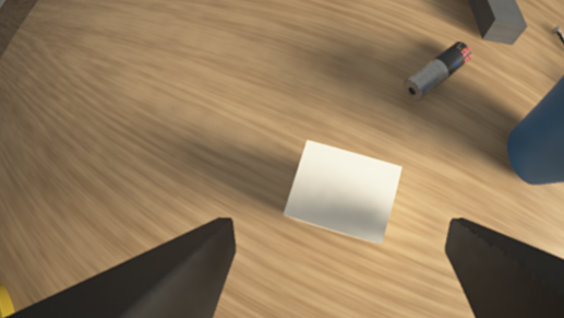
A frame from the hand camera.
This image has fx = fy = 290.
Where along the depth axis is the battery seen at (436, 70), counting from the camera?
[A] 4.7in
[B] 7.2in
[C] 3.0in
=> B
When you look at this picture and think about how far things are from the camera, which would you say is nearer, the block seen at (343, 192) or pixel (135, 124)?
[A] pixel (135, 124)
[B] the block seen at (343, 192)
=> B
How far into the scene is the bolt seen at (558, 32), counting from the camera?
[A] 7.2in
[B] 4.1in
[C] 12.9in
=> A
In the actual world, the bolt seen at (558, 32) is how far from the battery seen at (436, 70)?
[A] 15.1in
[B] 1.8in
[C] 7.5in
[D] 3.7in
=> C
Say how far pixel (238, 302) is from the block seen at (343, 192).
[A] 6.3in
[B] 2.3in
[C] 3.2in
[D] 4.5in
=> D
